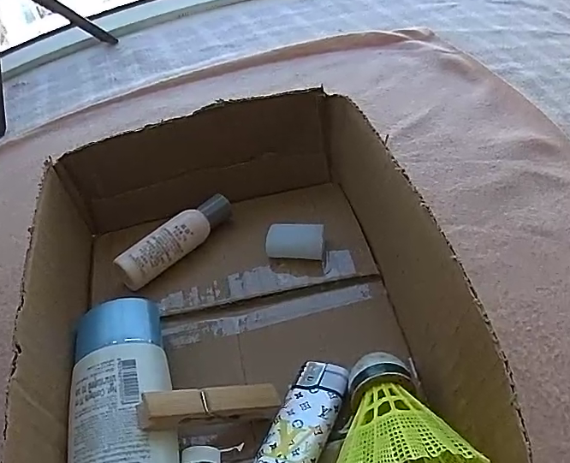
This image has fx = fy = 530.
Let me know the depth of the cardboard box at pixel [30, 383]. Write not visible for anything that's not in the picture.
The depth is 7.2 in.
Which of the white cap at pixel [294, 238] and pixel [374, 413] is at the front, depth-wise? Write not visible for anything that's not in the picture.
Pixel [374, 413], I think.
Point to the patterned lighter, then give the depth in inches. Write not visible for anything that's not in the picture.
[286, 460], 7.3 in
